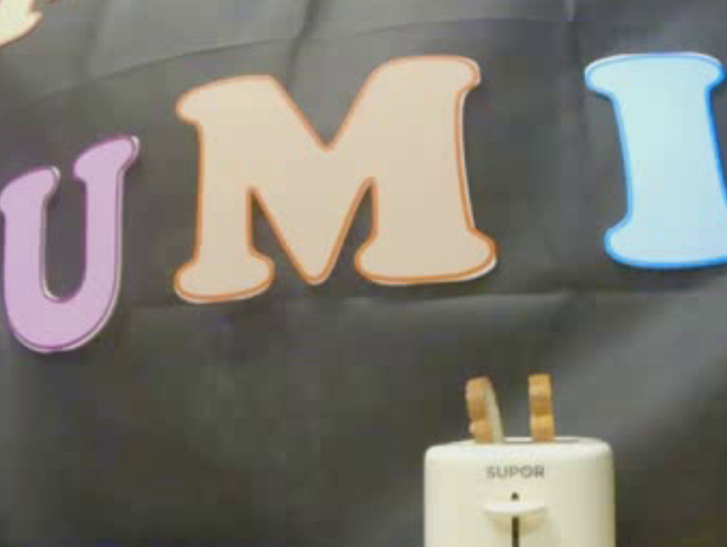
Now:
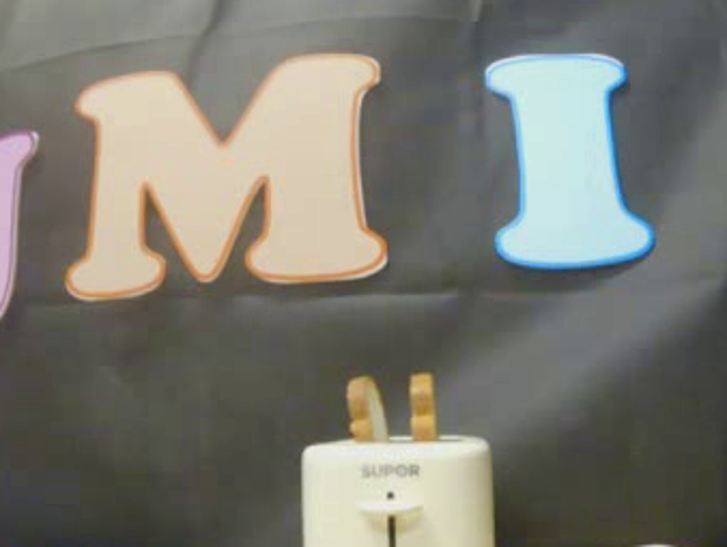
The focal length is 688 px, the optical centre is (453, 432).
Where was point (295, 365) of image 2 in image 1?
[408, 365]
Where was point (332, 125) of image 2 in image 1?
[436, 128]
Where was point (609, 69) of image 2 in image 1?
[707, 68]
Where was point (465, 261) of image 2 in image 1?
[575, 261]
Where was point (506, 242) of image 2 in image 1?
[615, 242]
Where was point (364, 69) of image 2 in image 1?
[464, 71]
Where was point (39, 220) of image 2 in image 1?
[144, 224]
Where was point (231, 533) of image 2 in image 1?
[345, 533]
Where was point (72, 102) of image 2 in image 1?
[172, 106]
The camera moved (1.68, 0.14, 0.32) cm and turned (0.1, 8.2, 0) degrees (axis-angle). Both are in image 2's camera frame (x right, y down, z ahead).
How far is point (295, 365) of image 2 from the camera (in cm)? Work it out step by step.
Same point in image 1: (408, 365)
Lens distortion: too large to triangulate
Estimated depth: about 74.1 cm
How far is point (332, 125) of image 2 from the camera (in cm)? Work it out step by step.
Same point in image 1: (436, 128)
Lens distortion: too large to triangulate
Estimated depth: about 72.3 cm
